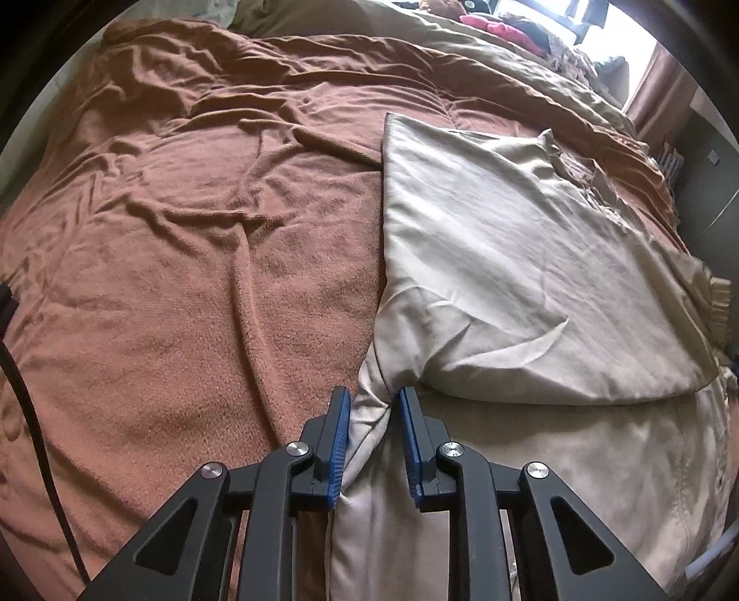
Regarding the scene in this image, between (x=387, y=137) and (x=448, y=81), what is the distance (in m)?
0.354

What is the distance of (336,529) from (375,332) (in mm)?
90

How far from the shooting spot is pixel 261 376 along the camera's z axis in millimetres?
118

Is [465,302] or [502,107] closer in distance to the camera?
[465,302]

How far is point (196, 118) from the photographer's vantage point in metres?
0.238

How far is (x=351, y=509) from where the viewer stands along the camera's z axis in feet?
0.286

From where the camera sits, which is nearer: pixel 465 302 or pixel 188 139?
pixel 465 302

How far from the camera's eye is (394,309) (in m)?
0.138

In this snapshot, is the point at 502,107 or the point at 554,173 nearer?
the point at 554,173

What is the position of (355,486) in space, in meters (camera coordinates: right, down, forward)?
(-0.006, 0.064, 0.095)

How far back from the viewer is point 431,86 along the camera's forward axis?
388 millimetres

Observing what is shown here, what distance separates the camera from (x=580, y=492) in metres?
0.101

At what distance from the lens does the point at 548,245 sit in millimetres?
200

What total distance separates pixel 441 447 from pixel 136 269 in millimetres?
196

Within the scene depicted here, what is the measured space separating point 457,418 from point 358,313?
0.073 metres

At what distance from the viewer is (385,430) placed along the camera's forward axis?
0.114 m

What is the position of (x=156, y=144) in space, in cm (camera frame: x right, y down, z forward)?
(-25.8, -21.0, 21.7)

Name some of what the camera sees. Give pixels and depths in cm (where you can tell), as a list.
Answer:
- black cable (27,398)
- olive duvet (462,50)
- large beige jacket (508,259): 17.6 cm
- dark cabinet (711,175)
- rust-brown blanket (184,259): 14.7 cm
